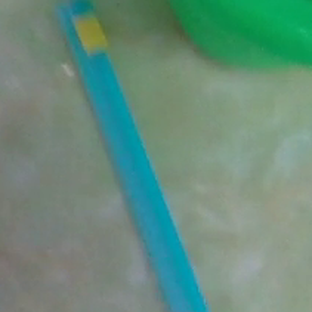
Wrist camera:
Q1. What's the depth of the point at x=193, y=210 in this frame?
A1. 21.7 cm

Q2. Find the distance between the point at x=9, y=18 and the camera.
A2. 22.3 cm

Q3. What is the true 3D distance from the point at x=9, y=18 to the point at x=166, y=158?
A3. 8.2 cm

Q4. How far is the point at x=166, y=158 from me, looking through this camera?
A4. 22.0 cm

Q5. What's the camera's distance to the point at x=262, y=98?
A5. 23.2 cm

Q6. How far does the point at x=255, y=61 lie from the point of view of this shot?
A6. 22.2 cm

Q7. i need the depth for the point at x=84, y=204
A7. 21.0 cm

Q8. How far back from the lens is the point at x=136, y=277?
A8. 20.8 cm

